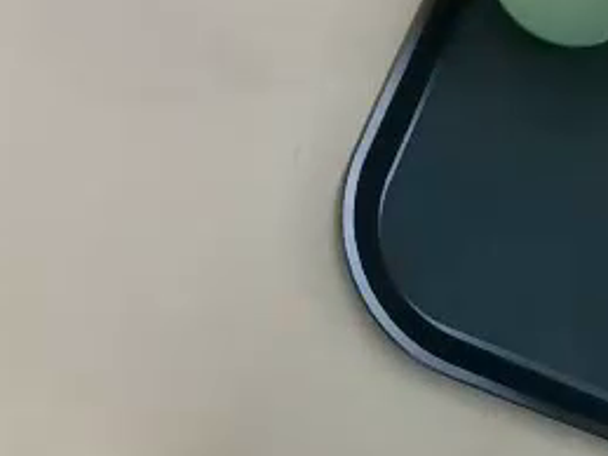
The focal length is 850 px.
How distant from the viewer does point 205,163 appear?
29.5cm

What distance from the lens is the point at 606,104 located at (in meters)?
0.301

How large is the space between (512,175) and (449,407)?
86 mm

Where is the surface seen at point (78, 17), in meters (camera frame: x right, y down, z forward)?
(-0.084, -0.076, 0.299)

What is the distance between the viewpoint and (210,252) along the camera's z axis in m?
0.292

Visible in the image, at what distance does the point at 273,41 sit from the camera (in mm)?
300

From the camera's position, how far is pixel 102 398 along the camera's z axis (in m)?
0.286

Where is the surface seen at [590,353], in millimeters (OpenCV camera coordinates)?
(102, 45, 291)

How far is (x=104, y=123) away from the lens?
0.968 feet

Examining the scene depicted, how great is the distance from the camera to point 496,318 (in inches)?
11.46

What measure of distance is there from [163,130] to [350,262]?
0.263 feet

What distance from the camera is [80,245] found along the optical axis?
0.291m

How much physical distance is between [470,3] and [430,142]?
55 millimetres

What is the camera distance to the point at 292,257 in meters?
0.293

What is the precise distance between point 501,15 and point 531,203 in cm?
7.1

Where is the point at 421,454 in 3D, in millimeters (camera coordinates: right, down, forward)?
(40, 79, 288)
